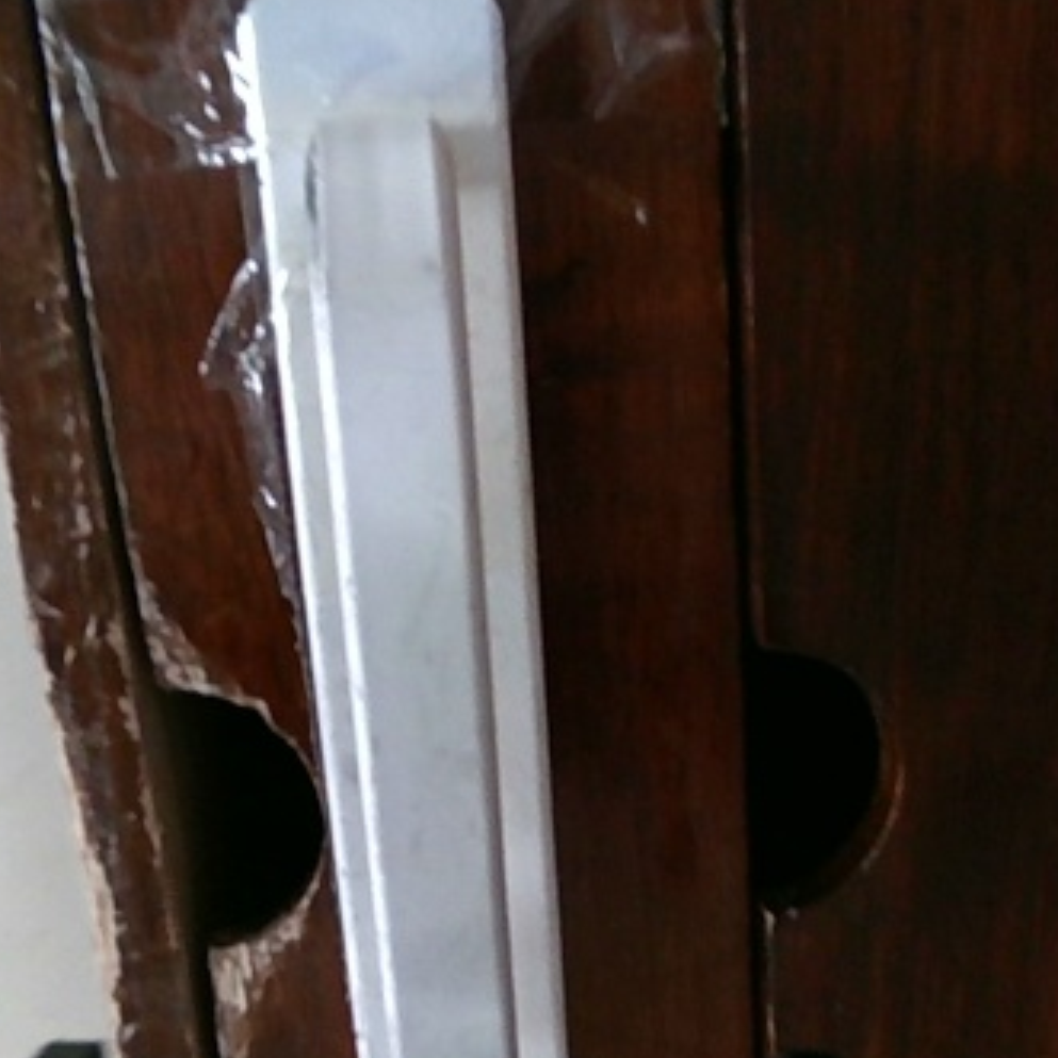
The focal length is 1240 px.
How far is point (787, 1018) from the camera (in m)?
0.186
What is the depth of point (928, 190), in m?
0.156
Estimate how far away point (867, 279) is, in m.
0.158
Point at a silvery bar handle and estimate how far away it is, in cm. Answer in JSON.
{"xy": [417, 787], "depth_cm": 14.8}
